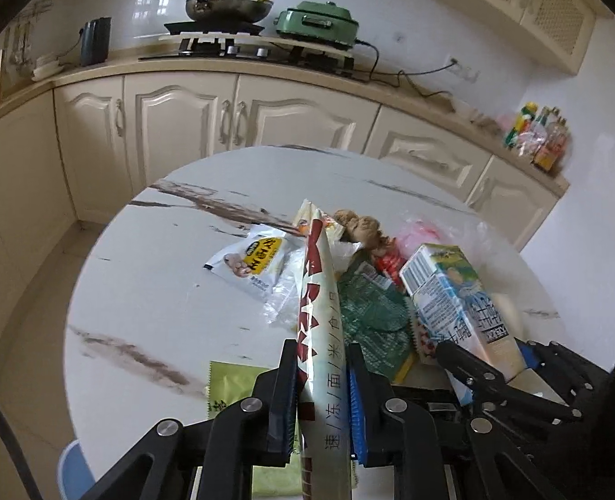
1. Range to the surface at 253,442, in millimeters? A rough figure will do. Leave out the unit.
63
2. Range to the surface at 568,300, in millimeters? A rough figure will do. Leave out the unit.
840
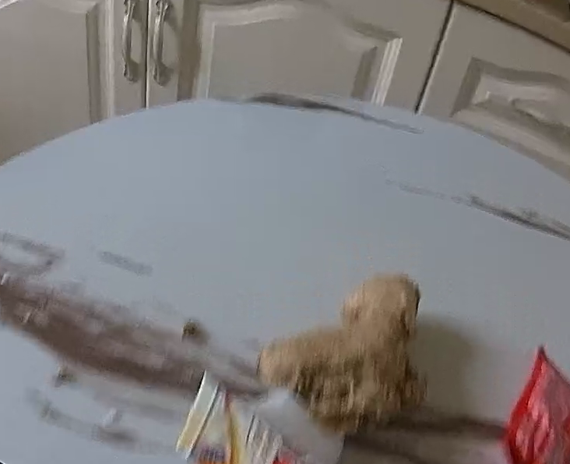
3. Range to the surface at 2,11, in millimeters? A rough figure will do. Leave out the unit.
608
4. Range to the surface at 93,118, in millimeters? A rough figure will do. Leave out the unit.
738
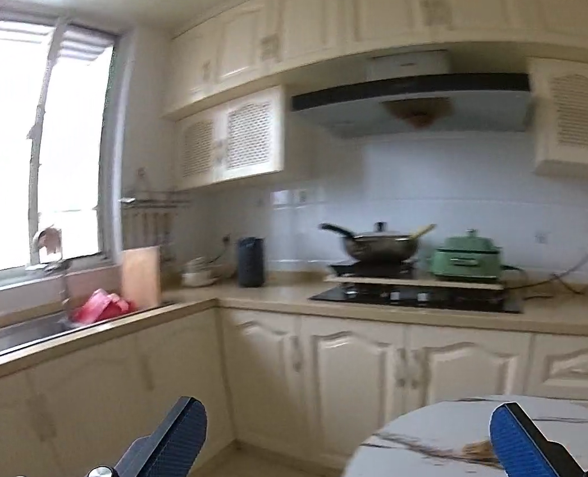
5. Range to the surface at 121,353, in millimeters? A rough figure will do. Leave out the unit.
1165
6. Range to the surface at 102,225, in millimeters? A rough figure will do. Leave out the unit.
1899
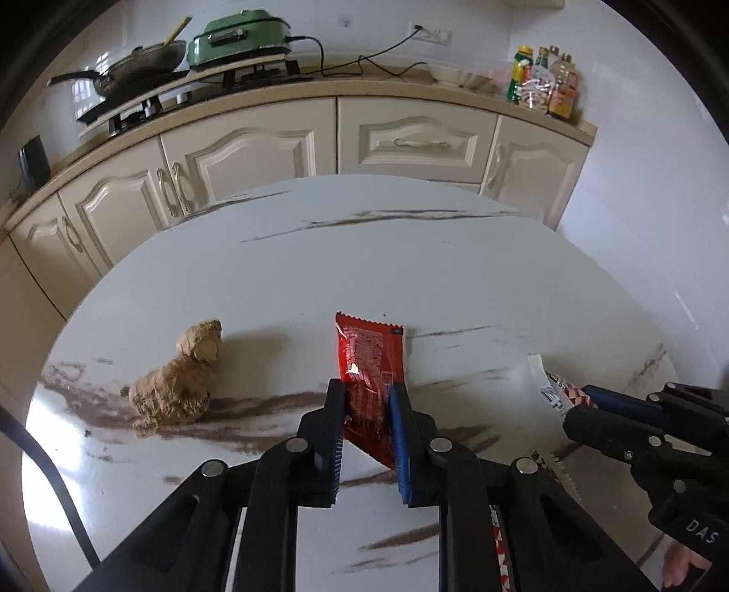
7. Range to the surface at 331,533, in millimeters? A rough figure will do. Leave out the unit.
102
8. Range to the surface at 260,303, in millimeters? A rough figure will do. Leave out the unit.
182
